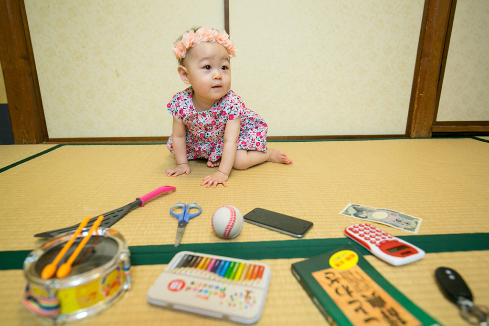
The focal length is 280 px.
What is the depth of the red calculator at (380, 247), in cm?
63.2
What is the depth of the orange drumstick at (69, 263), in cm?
47.4
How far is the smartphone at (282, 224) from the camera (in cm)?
75.9
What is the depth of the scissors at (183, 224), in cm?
77.6
